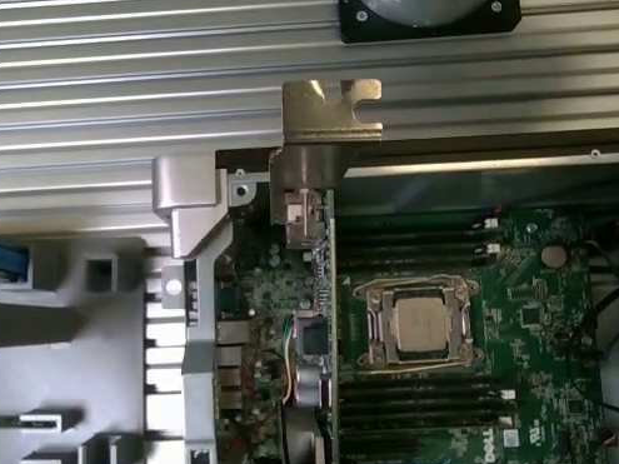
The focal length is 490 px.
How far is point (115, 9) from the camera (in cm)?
46.0
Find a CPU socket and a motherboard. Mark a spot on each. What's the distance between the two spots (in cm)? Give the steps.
CPU socket: pixel (418, 315), depth ≈ 39.5 cm
Motherboard: pixel (459, 413), depth ≈ 38.9 cm
Offset in the image plane ≈ 8.3 cm
Depth offset = 39.5 - 38.9 = 0.6 cm
Distance = √(offset in the image plane² + depth offset²) = √(8.3² + 0.6²) = 8.3 cm
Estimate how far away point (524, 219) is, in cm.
40.5
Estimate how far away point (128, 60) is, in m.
0.45
